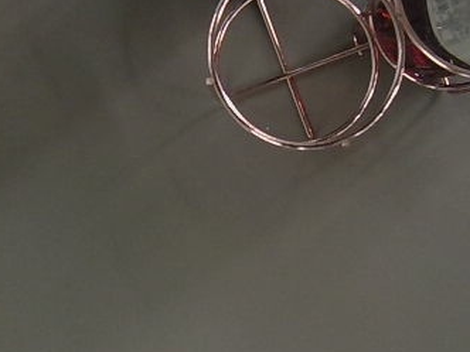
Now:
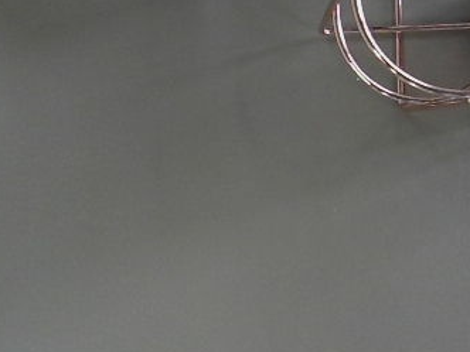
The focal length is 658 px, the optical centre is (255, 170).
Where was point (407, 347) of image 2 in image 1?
[386, 343]
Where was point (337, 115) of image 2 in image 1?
[260, 165]
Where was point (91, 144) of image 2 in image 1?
[57, 261]
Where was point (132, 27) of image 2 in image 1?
[59, 149]
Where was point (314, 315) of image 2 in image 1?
[298, 343]
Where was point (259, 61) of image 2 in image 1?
[178, 141]
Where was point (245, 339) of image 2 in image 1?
out of view
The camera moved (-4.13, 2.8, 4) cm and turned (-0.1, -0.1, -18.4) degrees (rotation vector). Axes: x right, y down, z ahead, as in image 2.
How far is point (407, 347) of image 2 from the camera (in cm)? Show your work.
Match in image 1: (386, 343)
Lens distortion: small
With the camera's turn undone = (386, 343) rotated by (0.1, 0.1, 18.4) degrees = (326, 375)
Parallax in x = 326 - 407 = -81 px
Pixels from centre = 326 - 255 = 71 px
Depth = (focal length * move right - pixels from centre * move ahead) / parallax = (658 * (-4.13) - 71 * 4) / (-81) = (-2717.54 - 284) / (-81) = -3001.54 / (-81) = 37.1 cm
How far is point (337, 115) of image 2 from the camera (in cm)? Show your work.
Match in image 1: (260, 165)
Lens distortion: small
With the camera's turn undone = (260, 165) rotated by (0.1, 0.1, 18.4) degrees = (263, 166)
Parallax in x = 263 - 337 = -74 px
Pixels from centre = 263 - 255 = 8 px
Depth = (focal length * move right - pixels from centre * move ahead) / parallax = (658 * (-4.13) - 8 * 4) / (-74) = (-2717.54 - 32) / (-74) = -2749.54 / (-74) = 37.2 cm
